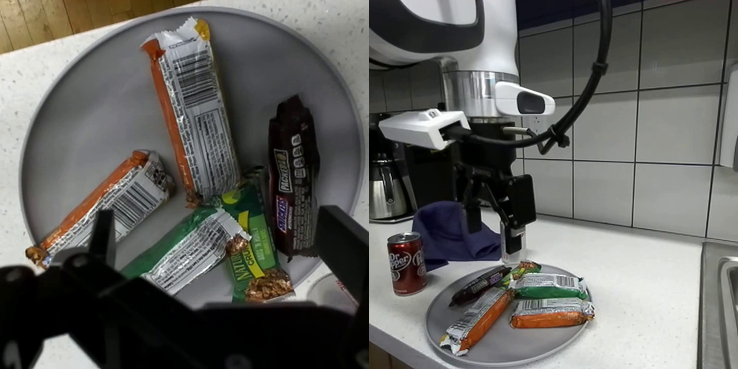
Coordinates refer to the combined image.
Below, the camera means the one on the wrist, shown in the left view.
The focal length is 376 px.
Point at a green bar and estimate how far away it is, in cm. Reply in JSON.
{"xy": [184, 251], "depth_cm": 28.2}
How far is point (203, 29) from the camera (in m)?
0.246
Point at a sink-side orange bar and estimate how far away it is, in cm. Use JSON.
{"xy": [121, 203], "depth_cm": 28.0}
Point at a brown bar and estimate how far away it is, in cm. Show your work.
Location: (293, 180)
Opposite edges: (291, 96), (298, 254)
Size in the image = √((298 - 291)² + (254 - 96)²) = 158 px
Physical size ≈ 12.4 cm
Depth = focal length · physical size / size in the image = 376 · 12.4 / 158 = 29.5 cm
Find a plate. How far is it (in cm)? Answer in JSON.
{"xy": [101, 122], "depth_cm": 27.3}
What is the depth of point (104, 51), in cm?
24.8
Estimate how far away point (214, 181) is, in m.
0.277
